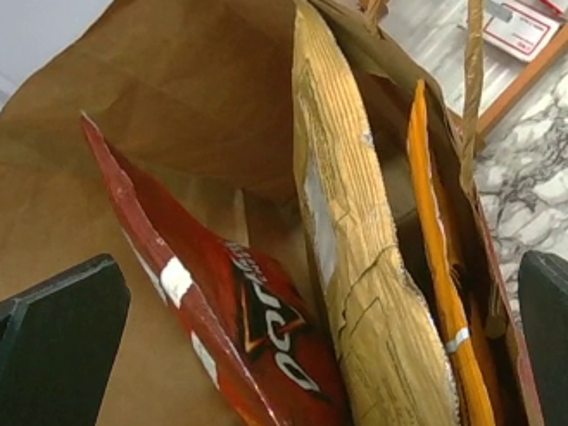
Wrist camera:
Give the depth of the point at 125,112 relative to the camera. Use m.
~0.360 m

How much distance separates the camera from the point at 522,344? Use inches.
~7.1 in

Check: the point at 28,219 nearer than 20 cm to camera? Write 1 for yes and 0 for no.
0

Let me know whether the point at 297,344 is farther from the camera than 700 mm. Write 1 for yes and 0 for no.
0

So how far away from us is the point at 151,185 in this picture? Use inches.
~12.4 in

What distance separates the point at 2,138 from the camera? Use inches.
~13.0 in

